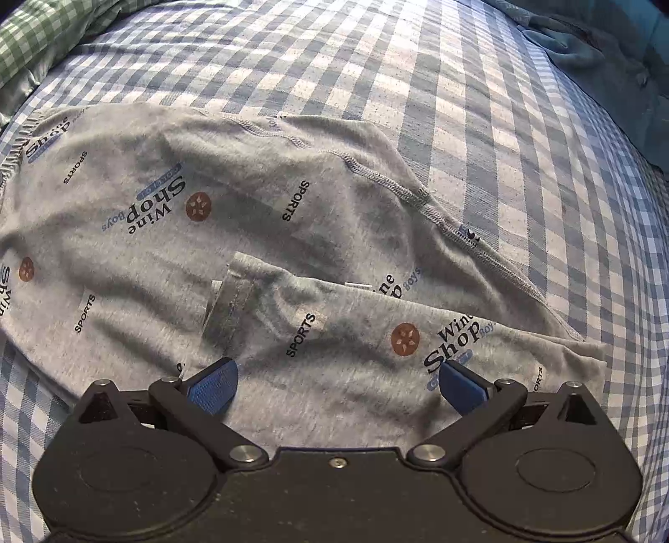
Input: Given point (409, 198) and point (473, 124), return the one farther from the camera.
Output: Point (473, 124).
Input: Distance of point (345, 110) from the lens? Measure in centimetres.
Output: Approx. 22.1 cm.
Input: how about point (185, 168), is it farther than 40 cm from the camera
Output: No.
Input: What is the depth value of point (427, 245)? Measure in centimetres.
Output: Approx. 18.3 cm.
Input: If I drew a straight line from point (409, 198) to point (427, 245), how long would it be? Measure in centimetres.
Output: Approx. 3.2 cm.
Input: Answer this for the image: point (433, 294) closer to the camera than point (601, 239)?
Output: Yes.
Input: Please give distance of point (601, 239) from point (345, 110). Measure in centimetres.
Output: Approx. 31.2 cm.
Input: What's the spatial distance between point (473, 124) and point (433, 294)? Measure in centimetres.
Output: Approx. 19.1 cm.
